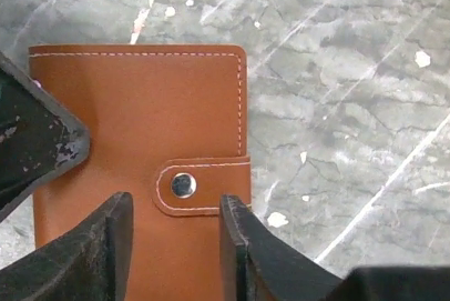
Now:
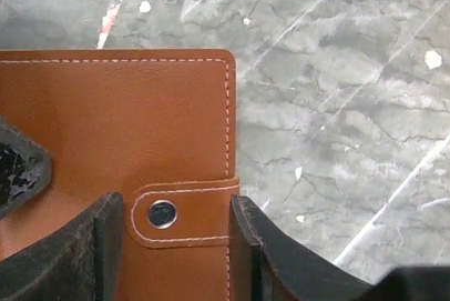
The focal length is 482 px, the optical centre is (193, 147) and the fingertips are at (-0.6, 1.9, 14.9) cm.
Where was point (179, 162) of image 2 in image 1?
[197, 141]
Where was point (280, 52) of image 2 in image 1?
[287, 51]
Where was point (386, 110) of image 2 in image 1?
[381, 103]
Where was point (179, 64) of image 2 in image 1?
[198, 58]
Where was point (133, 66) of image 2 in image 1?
[159, 58]
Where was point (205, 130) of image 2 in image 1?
[220, 114]
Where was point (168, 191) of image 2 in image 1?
[189, 165]
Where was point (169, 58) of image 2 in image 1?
[190, 52]
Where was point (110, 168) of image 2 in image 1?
[138, 145]
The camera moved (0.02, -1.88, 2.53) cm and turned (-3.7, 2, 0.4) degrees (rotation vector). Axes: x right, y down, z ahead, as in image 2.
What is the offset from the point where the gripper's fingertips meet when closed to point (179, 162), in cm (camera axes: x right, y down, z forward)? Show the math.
Same point in image 1: (197, 141)
Lens distortion: small
With the camera's turn undone = (197, 141) rotated by (3.7, -2, -0.4) degrees = (180, 110)
Disparity in y = 110 - 162 = -52 px
Pixels from centre = 110 - 147 = -37 px
Depth = (focal length * move down - pixels from centre * move ahead) / disparity = (482 * (-1.88) - (-37) * 2.53) / (-52) = (-906.16 - (-93.61)) / (-52) = -812.55 / (-52) = 15.6 cm
Right of the camera = (x - centre x) * depth / focal length = (179 - 193) * 15.6 / 482 = -0.5 cm
Down from the camera = (y - centre y) * depth / focal length = (162 - 147) * 15.6 / 482 = 0.5 cm
Offset = (right, down, depth) - fingertips = (-0.5, 0.5, 15.6) - (-0.6, 1.9, 14.9) = (0.1, -1.4, 0.7) cm
Between the fingers? maybe
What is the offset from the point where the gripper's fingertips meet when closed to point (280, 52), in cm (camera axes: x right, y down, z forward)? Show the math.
Same point in image 1: (287, 51)
Lens distortion: small
With the camera's turn undone = (287, 51) rotated by (3.7, -2, -0.4) degrees = (270, 18)
Disparity in y = 18 - 52 = -34 px
Pixels from centre = 18 - 147 = -129 px
Depth = (focal length * move down - pixels from centre * move ahead) / disparity = (482 * (-1.88) - (-129) * 2.53) / (-34) = (-906.16 - (-326.37)) / (-34) = -579.79 / (-34) = 17.1 cm
Right of the camera = (x - centre x) * depth / focal length = (280 - 193) * 17.1 / 482 = 3.1 cm
Down from the camera = (y - centre y) * depth / focal length = (52 - 147) * 17.1 / 482 = -3.4 cm
Offset = (right, down, depth) - fingertips = (3.1, -3.4, 17.1) - (-0.6, 1.9, 14.9) = (3.7, -5.3, 2.2) cm
Between the fingers? no
